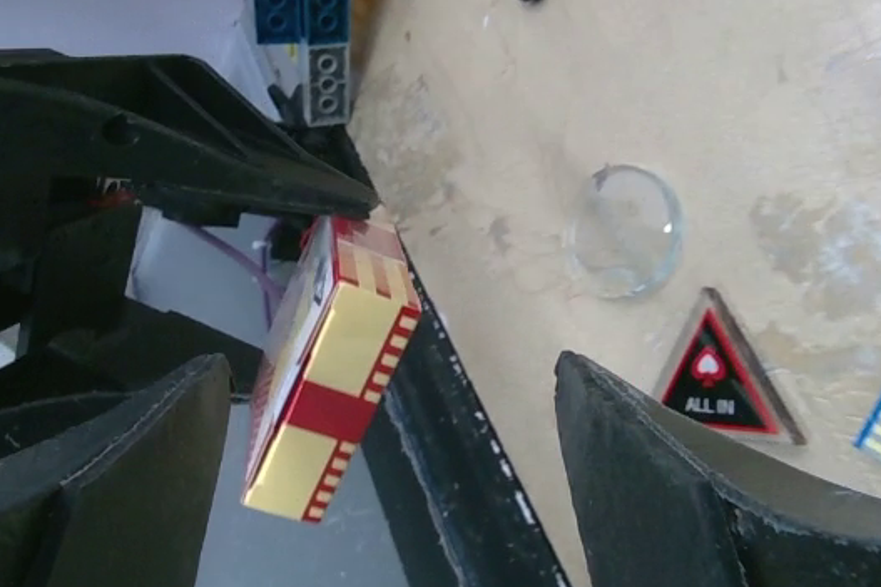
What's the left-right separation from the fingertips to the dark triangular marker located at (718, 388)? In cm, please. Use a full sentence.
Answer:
The sideways correction needed to align the end effector with the dark triangular marker located at (718, 388) is 13.3 cm right.
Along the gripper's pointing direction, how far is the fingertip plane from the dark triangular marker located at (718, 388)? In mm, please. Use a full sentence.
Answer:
Measured along the approach axis, the fingertips are short of the dark triangular marker located at (718, 388) by 85 mm.
